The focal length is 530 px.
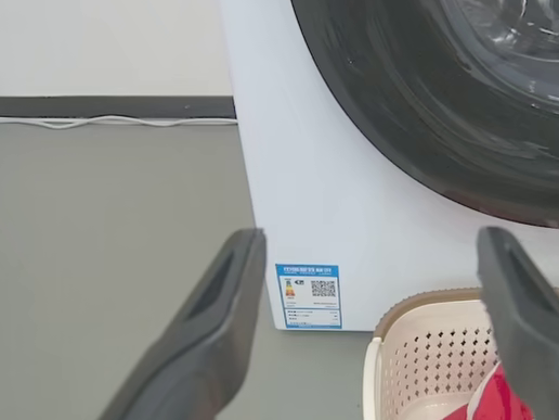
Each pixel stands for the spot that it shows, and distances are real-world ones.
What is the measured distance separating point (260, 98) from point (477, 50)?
0.625ft

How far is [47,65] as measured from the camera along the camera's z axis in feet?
4.179

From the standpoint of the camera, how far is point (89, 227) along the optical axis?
3.111ft

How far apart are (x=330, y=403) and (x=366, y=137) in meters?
0.335

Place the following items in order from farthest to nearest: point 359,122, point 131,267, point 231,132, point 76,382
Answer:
point 231,132 > point 131,267 > point 76,382 > point 359,122

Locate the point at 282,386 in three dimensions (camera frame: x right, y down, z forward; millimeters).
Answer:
(4, 210, 640)

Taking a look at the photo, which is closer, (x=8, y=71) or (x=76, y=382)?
(x=76, y=382)

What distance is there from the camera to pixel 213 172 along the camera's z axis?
104.3cm

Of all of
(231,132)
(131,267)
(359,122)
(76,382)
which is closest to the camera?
(359,122)

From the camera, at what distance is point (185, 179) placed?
3.394 feet

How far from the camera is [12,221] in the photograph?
3.236ft

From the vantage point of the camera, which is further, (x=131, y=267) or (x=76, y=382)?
(x=131, y=267)

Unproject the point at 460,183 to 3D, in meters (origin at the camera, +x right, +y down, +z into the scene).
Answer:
(0.156, -0.023, 0.439)

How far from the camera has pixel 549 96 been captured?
415 millimetres

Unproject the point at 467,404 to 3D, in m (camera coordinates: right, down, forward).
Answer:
(0.205, 0.215, 0.556)

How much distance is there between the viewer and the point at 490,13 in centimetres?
40.0

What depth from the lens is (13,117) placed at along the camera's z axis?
1320 mm

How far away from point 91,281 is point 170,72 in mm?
557

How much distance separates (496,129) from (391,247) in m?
0.184

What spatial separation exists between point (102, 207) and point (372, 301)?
1.865 feet

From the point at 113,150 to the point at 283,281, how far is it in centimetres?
65.5

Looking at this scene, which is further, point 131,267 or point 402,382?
point 131,267

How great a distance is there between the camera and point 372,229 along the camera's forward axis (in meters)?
0.543
